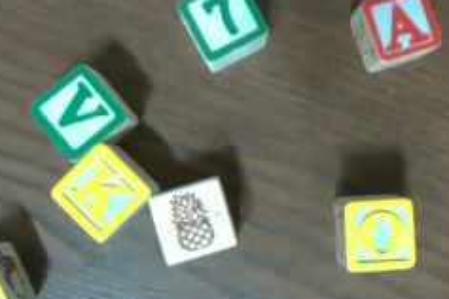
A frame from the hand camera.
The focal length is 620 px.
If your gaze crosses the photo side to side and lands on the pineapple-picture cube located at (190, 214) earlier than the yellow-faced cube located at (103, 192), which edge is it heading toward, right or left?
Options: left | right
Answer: left
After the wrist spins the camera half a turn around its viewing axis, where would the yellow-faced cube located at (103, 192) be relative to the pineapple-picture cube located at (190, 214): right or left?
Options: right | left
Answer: right
